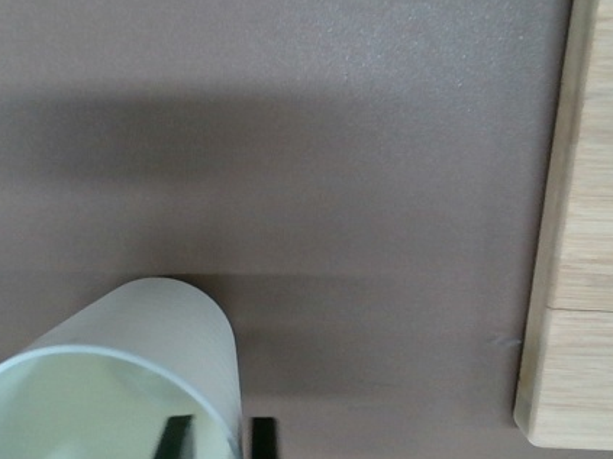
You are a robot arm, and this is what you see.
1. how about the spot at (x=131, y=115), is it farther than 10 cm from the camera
Yep.
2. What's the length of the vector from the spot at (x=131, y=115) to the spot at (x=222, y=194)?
Roughly 4 cm.
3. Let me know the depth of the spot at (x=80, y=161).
Its depth is about 19 cm.
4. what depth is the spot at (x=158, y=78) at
Maybe 19 cm.
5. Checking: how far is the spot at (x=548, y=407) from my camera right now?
21 cm from the camera.
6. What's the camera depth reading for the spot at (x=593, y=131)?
The spot at (x=593, y=131) sits about 18 cm away.
